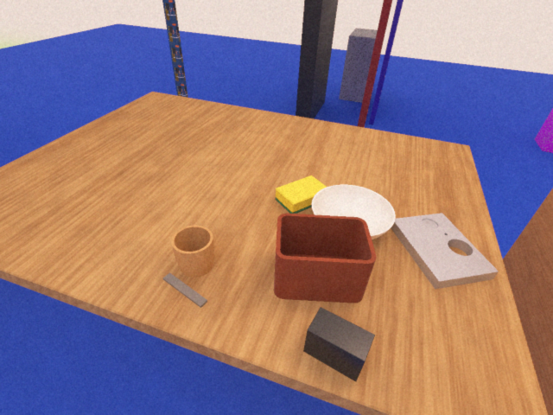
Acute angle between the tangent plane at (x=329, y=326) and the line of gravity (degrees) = 90 degrees
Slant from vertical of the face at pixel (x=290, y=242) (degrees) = 0 degrees
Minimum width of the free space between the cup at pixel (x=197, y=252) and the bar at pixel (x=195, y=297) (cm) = 1.2 centimeters
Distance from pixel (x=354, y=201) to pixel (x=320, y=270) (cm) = 25.0 centimeters
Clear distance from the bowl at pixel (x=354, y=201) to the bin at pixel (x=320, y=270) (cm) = 0.6 centimeters
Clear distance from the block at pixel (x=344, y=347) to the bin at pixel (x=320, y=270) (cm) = 4.4 centimeters
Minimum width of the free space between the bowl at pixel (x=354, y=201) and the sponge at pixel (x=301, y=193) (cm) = 0.9 centimeters
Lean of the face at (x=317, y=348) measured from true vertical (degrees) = 0 degrees
